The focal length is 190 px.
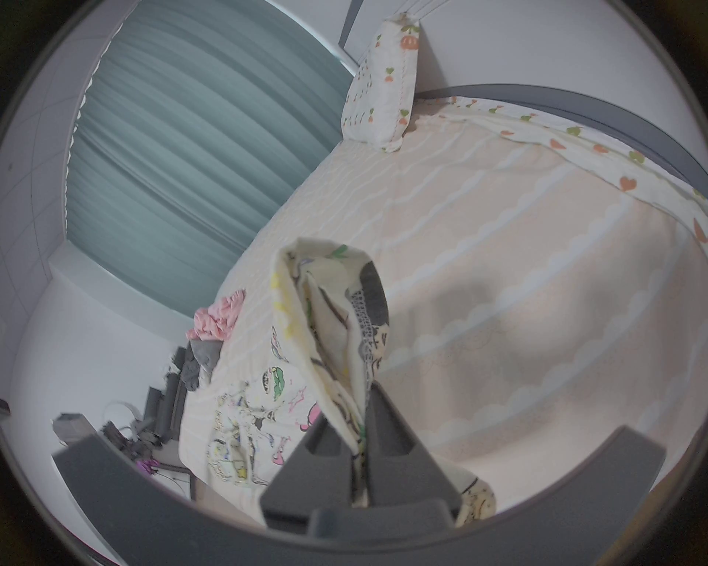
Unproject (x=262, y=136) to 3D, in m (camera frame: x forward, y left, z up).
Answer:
(1.095, 0.663, 1.069)

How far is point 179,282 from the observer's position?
1771mm

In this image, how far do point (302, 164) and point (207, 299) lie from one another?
1.97 meters

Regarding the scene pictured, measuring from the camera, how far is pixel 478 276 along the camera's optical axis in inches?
6.28

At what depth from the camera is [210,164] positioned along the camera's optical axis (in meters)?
1.12

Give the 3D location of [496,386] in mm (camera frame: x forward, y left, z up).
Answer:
(110, -106, -76)

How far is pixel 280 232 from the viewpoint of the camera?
0.79 metres

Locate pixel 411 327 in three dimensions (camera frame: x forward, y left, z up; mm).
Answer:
(184, -58, -44)

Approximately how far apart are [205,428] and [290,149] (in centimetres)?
168.6

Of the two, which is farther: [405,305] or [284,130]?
[284,130]

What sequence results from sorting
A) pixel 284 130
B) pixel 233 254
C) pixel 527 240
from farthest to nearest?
pixel 233 254 > pixel 284 130 > pixel 527 240

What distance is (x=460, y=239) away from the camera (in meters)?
0.19

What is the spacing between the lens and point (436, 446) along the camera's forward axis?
11.4cm

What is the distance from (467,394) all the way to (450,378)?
1.9cm

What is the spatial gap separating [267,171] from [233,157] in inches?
11.34

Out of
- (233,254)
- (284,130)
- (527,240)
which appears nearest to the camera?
(527,240)

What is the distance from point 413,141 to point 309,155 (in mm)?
1191

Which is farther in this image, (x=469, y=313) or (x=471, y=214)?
(x=471, y=214)

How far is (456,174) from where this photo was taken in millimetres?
234

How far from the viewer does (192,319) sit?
2213mm

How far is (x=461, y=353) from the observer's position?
0.14 m

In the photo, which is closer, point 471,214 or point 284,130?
point 471,214

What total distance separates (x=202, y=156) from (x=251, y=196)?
528mm
